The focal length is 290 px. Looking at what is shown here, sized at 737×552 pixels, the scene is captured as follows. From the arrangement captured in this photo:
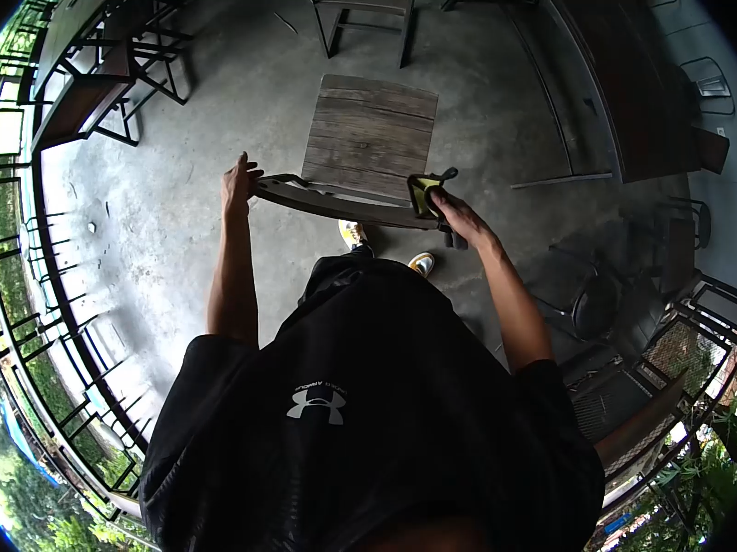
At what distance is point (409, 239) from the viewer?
52.28 inches

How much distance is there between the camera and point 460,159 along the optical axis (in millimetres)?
1220

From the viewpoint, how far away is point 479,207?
1280 millimetres

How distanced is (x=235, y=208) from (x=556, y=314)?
126.0cm

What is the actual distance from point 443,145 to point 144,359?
2.443 m

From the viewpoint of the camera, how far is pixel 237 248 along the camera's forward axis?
389mm

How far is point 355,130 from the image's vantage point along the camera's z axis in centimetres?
81.5

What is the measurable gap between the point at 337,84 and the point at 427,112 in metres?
0.310

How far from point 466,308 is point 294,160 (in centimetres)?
115.8

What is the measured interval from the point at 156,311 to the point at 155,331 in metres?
0.167

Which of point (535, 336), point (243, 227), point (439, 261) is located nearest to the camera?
point (535, 336)

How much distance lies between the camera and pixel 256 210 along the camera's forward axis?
1.313 m

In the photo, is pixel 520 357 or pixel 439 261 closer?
pixel 520 357

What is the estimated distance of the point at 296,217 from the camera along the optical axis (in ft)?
4.350

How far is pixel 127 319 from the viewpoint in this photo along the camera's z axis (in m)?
1.524

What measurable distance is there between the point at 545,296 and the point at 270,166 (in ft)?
5.166

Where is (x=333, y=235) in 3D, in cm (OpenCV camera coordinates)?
(-16.5, -19.2, 133.3)

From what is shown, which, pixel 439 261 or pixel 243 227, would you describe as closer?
pixel 243 227

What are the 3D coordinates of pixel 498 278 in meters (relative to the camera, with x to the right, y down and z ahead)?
(0.196, 0.003, 0.397)

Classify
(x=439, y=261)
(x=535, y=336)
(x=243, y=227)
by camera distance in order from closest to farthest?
(x=535, y=336) < (x=243, y=227) < (x=439, y=261)

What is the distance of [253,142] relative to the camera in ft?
4.063

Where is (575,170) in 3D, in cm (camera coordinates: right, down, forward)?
(109.5, -55.6, 113.1)

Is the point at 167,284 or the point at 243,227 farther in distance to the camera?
the point at 167,284
